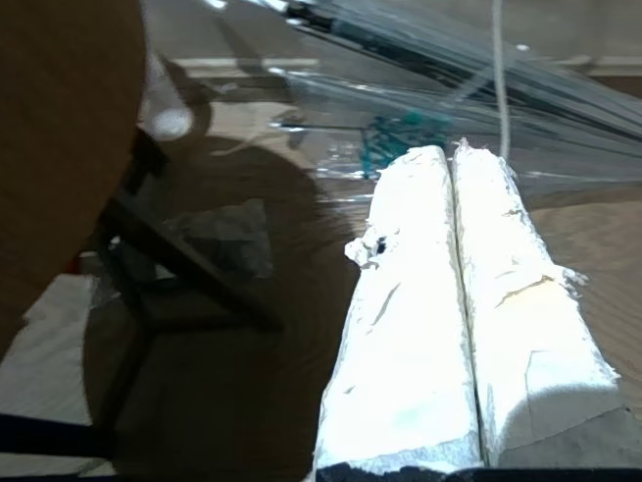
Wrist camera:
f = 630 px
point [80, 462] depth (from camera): 70.0 cm
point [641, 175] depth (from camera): 70.4 cm
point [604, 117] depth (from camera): 66.5 cm
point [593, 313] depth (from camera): 70.1 cm
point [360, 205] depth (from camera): 78.2 cm
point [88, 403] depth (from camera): 76.2 cm
